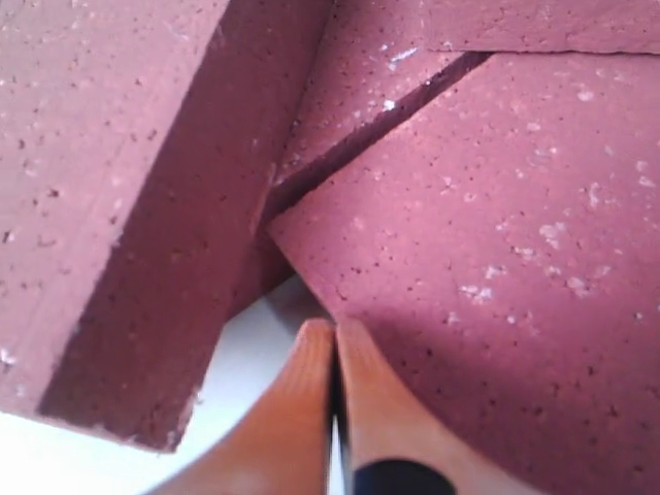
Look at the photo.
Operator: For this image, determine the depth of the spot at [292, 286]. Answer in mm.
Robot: 201 millimeters
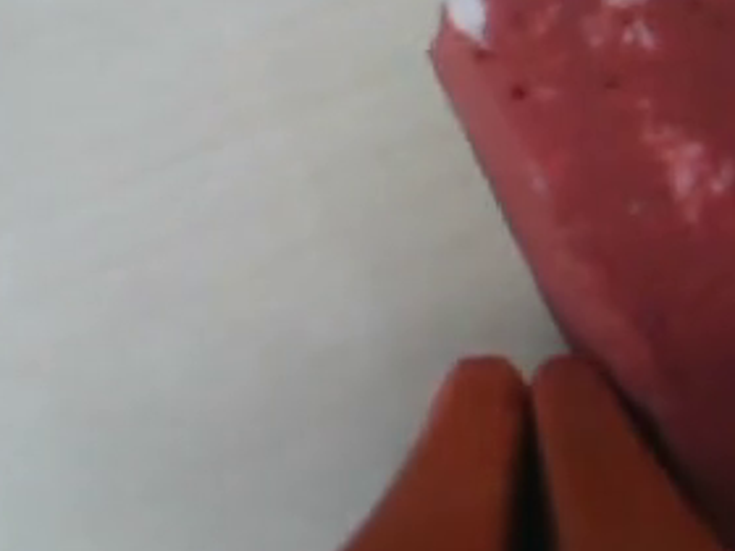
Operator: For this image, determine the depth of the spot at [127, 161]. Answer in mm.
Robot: 154 millimeters
